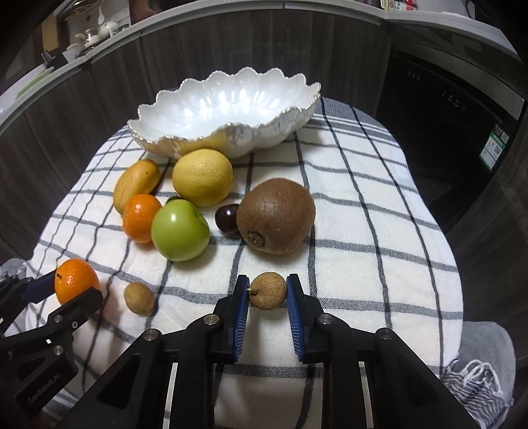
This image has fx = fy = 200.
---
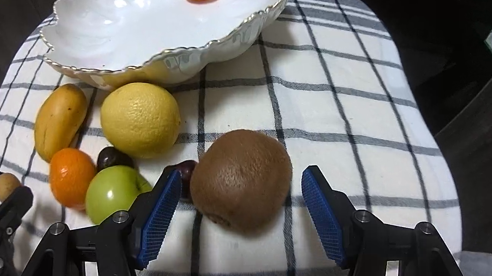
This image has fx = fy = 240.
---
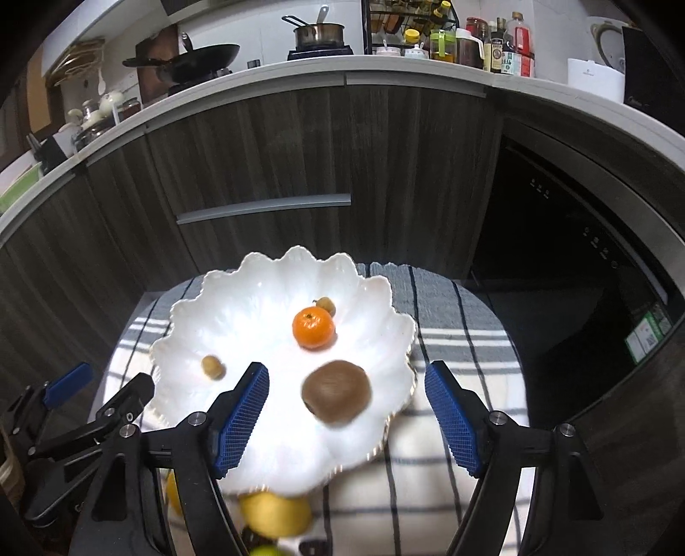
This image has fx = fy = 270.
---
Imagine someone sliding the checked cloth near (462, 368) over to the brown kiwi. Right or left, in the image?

Left

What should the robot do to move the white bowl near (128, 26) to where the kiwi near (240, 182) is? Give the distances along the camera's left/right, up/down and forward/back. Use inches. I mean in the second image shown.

5.6 inches to the right, 5.5 inches down, 5.7 inches back

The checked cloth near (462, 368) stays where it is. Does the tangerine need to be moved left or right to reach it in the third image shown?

Right

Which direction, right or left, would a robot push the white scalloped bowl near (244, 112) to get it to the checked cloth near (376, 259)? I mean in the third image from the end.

Right

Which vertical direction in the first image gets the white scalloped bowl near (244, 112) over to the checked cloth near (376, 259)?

Down

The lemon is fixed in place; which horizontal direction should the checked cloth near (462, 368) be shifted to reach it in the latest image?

Left

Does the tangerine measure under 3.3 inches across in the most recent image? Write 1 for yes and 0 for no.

1

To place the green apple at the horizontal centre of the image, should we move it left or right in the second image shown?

Right

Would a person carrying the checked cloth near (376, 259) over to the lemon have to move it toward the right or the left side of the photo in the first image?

Left

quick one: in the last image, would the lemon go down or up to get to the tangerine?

Up

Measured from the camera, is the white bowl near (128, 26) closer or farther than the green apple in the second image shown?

Farther

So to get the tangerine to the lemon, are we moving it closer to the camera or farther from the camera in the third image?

Closer

